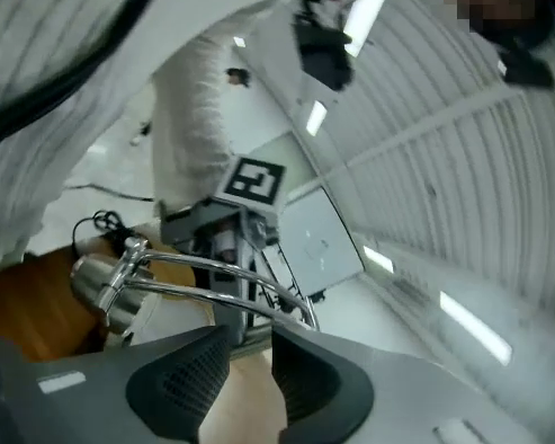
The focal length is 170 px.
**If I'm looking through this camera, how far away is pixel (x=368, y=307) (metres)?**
Relative to the camera, pixel (x=368, y=307) sits at a depth of 3.237 metres.

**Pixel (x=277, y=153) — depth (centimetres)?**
Pixel (x=277, y=153) has a depth from the camera of 435.1 centimetres.

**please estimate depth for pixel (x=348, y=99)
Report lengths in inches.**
The distance between the lens and pixel (x=348, y=99) is 88.9 inches.

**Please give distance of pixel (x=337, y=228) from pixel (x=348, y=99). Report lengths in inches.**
The vector from pixel (x=337, y=228) to pixel (x=348, y=99) has a length of 76.6 inches.

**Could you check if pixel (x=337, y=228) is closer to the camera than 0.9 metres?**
No.

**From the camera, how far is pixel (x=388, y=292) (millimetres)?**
Pixel (x=388, y=292) lies at roughly 3074 millimetres from the camera.

